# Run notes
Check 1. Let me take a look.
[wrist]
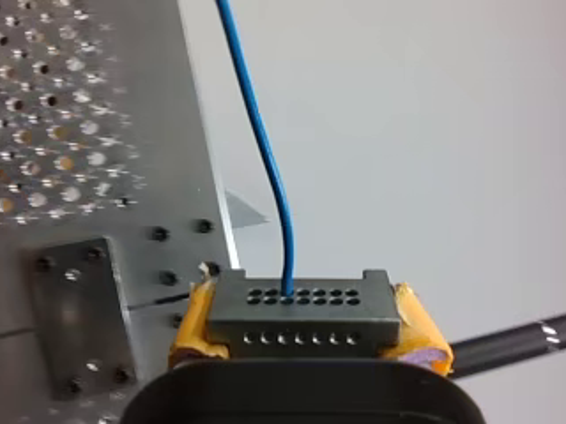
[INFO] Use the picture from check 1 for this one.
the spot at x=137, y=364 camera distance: 13.9 inches
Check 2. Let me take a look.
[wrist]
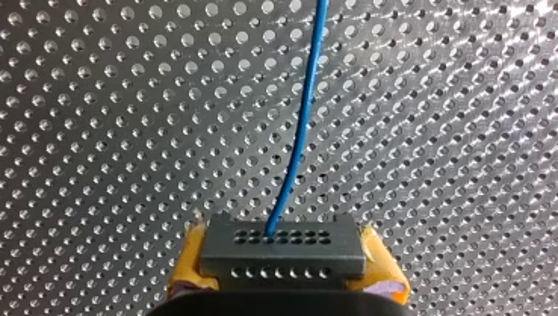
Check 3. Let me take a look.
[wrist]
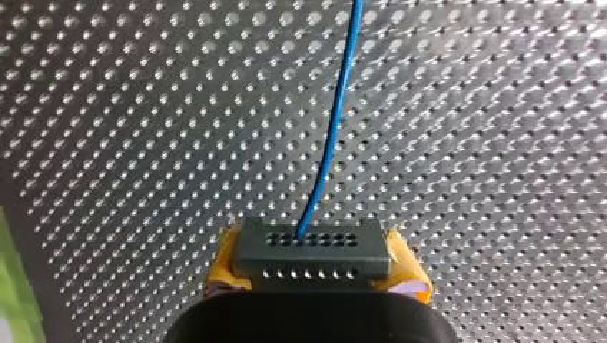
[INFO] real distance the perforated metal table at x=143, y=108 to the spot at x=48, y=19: 3.6 inches
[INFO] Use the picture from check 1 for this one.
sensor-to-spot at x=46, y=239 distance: 13.5 inches
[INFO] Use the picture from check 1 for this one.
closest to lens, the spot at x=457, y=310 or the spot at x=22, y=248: The spot at x=22, y=248
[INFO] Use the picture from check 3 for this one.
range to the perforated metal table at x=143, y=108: 13.8 inches
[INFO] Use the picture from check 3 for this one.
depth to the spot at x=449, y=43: 12.6 inches
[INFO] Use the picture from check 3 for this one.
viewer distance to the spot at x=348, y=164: 14.5 inches
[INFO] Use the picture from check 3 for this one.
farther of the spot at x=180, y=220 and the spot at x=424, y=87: The spot at x=180, y=220
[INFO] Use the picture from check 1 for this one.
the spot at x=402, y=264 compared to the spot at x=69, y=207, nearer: The spot at x=69, y=207
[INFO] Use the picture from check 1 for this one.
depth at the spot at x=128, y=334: 13.8 inches
